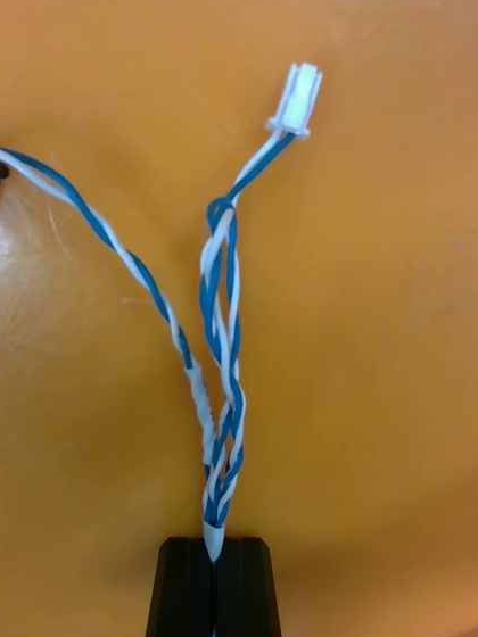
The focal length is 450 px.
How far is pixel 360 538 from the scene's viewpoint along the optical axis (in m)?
0.10

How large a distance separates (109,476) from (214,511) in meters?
0.02

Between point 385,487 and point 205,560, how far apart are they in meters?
0.04

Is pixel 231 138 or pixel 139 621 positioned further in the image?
pixel 139 621

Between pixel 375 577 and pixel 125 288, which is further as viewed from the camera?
pixel 375 577

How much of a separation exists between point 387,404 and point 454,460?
0.072 ft

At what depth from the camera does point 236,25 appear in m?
0.06

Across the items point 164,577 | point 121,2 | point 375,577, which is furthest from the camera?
point 375,577

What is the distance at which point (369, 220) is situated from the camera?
7.5 cm

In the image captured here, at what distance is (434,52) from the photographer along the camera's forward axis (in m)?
0.07

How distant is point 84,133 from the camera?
6.7cm

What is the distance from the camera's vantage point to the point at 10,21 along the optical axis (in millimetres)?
61

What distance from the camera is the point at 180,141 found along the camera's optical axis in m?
0.07

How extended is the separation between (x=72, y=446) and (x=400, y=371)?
66mm

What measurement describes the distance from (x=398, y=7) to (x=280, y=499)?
9.0 cm

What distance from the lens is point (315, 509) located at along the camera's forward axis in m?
0.10

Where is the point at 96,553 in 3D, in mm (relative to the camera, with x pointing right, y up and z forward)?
(-33, -54, 99)

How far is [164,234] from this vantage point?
0.07 m

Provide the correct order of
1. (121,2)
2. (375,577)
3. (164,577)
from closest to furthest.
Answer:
(121,2), (164,577), (375,577)

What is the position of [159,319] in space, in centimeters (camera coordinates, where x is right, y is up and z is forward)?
(-1.4, 0.0, 7.9)

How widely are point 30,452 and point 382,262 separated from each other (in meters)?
0.08

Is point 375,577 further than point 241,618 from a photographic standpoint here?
Yes

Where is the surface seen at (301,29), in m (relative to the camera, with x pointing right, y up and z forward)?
(0.009, 0.041, 0.064)
